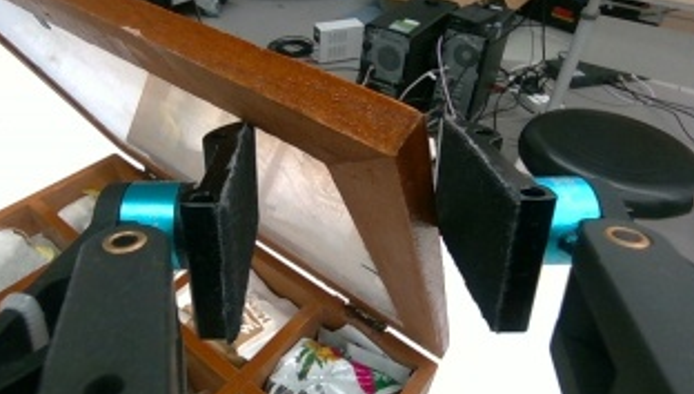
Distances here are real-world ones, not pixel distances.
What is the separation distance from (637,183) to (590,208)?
0.86m

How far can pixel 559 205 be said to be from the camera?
0.285 ft

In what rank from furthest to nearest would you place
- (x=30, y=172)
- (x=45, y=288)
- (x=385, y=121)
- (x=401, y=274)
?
(x=30, y=172)
(x=401, y=274)
(x=385, y=121)
(x=45, y=288)

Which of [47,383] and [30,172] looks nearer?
[47,383]

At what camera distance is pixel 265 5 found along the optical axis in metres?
2.54

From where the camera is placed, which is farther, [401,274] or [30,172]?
[30,172]

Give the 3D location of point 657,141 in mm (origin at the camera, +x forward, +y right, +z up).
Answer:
(933, 570, 103)

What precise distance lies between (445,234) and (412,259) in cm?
1.3

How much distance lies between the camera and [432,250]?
0.13m

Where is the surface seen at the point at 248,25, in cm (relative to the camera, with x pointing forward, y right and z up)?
(232.1, -48.8, 84.1)

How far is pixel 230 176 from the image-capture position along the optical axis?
0.09 metres

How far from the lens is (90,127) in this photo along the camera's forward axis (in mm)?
440

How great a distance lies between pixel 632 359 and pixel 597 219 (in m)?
0.03

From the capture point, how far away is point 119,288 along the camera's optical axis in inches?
2.38

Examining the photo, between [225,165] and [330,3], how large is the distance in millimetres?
2756

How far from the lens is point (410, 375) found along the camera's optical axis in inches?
9.11

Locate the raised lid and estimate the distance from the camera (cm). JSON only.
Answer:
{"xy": [283, 110], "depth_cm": 9.8}

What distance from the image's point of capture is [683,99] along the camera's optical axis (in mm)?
2038
